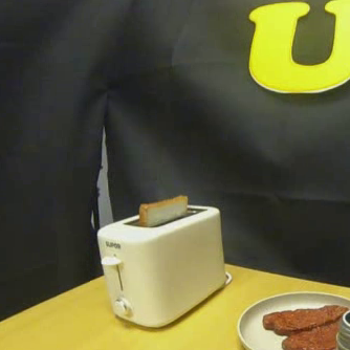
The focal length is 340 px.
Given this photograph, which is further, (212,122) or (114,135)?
(114,135)

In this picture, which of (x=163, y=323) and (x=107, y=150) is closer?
(x=163, y=323)

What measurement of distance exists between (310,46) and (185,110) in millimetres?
382

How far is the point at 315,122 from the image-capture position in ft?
2.31

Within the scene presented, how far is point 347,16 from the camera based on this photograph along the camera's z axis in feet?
2.21

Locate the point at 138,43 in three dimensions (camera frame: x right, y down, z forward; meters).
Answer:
(-0.185, -0.518, 1.132)

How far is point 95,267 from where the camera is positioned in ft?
3.84

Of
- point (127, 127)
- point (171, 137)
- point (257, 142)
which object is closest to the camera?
point (257, 142)

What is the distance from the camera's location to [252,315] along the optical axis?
0.44 metres

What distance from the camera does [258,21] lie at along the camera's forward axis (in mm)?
829

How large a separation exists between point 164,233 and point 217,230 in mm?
143

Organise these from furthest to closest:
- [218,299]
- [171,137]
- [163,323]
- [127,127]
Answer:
1. [127,127]
2. [171,137]
3. [218,299]
4. [163,323]

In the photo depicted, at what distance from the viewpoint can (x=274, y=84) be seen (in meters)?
0.78

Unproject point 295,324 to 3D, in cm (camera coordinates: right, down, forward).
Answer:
(14.9, 22.7, 39.5)

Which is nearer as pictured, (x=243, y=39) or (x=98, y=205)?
(x=243, y=39)

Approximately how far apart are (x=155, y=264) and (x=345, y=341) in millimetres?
377

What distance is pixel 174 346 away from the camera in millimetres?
420

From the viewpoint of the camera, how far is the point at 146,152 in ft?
3.51

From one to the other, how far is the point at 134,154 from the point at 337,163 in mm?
649

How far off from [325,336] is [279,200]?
446 millimetres

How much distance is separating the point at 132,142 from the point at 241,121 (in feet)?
1.35

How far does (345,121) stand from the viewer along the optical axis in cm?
65.8

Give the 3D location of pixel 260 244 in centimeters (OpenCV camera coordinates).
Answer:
(20.4, 19.2, 79.3)
